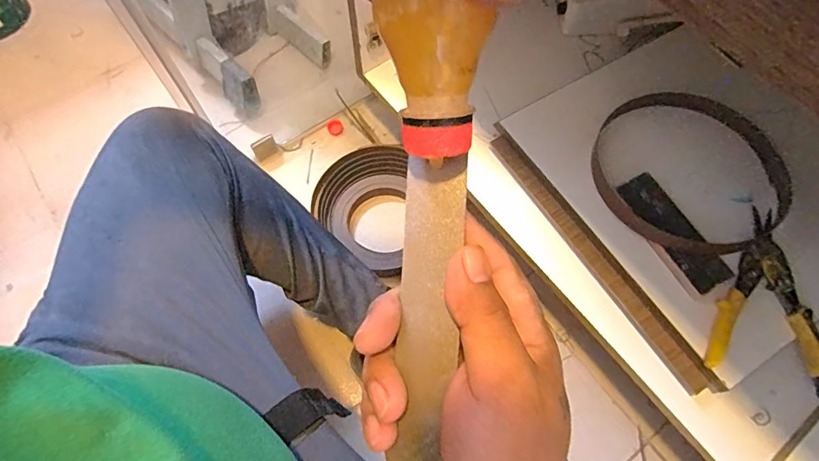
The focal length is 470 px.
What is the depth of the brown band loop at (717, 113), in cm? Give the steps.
Edge pixels: (591, 173), (790, 174)
Physical size ≈ 27.2 cm
Size in pixels = √((790 - 591)² + (174 - 173)²) = 199 px
Distance = focal length × physical size / size in pixels = 470 × 27.2 / 199 = 64.2 cm
